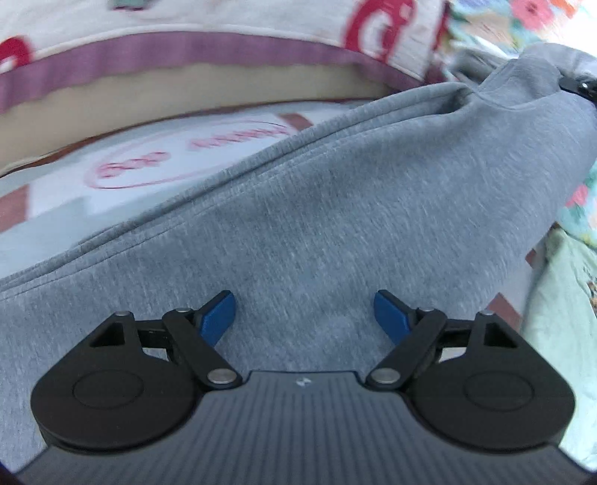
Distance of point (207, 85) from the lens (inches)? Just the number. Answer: 13.3
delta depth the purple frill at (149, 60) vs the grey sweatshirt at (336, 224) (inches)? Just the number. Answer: 3.8
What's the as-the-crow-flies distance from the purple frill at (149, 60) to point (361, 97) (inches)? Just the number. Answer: 18.3
